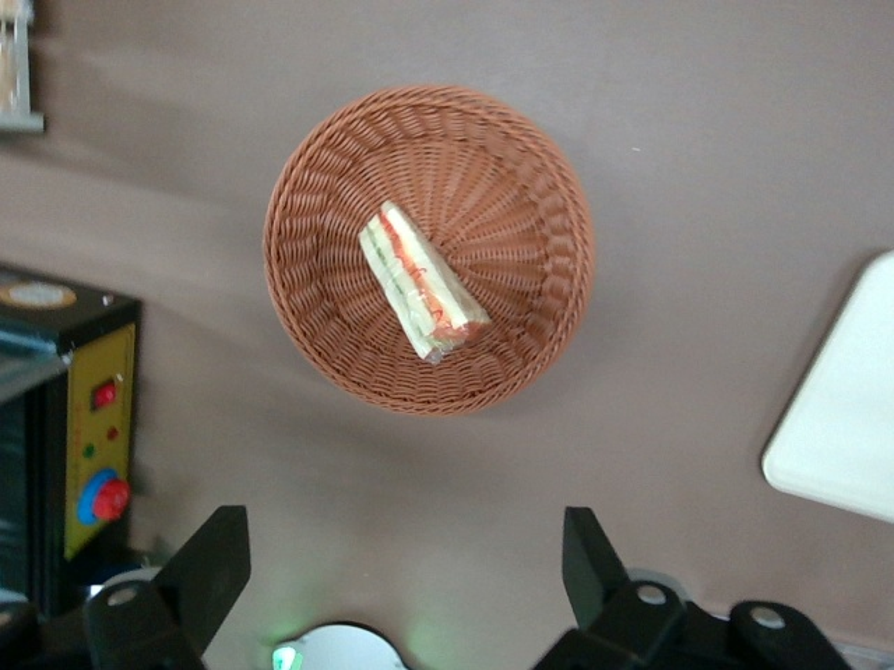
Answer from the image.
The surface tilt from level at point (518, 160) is 59°.
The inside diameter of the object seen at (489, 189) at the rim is 27 centimetres.
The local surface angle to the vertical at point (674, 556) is 90°.
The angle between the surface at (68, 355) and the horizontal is 89°.
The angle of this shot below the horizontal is 72°.
